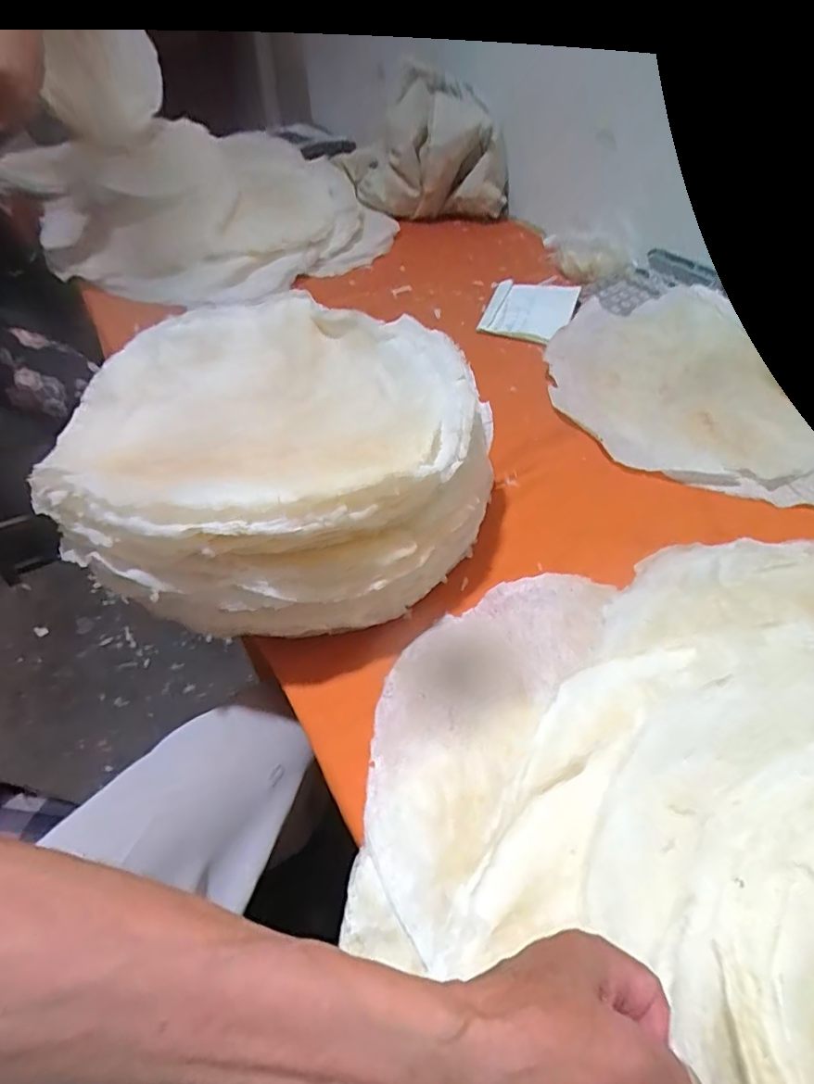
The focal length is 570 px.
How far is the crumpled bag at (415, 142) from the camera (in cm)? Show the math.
Opposite edges: (334, 161), (507, 162)
Physical size: about 31.8 cm
Apparent size = sqrt((507 - 334)^2 + (162 - 161)^2) = 173 px
Distance from the camera = focal length * physical size / apparent size = 570 * 31.8 / 173 = 104.8 cm
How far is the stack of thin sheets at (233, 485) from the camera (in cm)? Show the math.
Opposite edges: (29, 476), (493, 473)
Physical size: about 42.0 cm
Apparent size = sqrt((493 - 29)^2 + (476 - 473)^2) = 464 px
Distance from the camera = focal length * physical size / apparent size = 570 * 42.0 / 464 = 51.6 cm
